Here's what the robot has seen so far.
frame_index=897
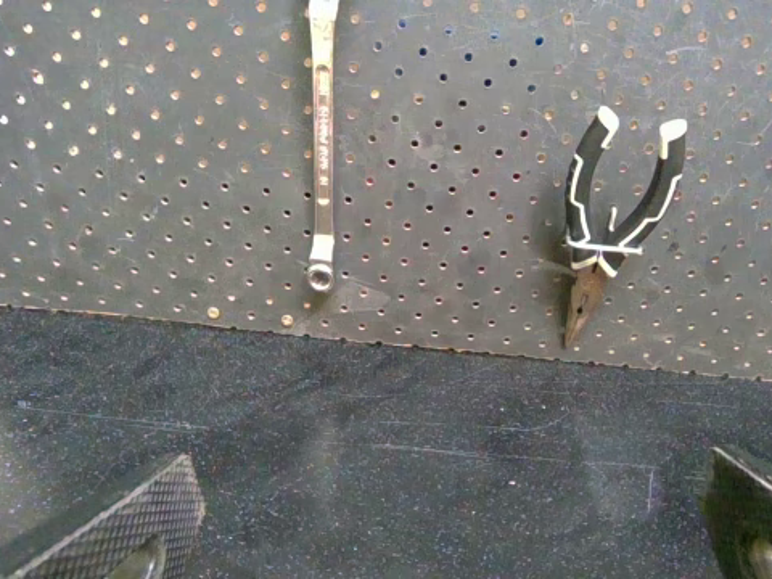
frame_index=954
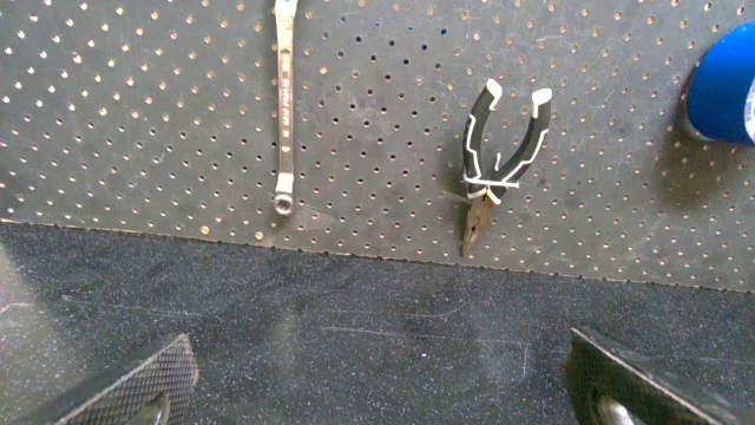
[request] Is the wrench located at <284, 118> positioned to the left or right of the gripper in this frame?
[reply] Left
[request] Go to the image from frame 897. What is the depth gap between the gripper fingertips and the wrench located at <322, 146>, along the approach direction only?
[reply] Around 24.4 centimeters
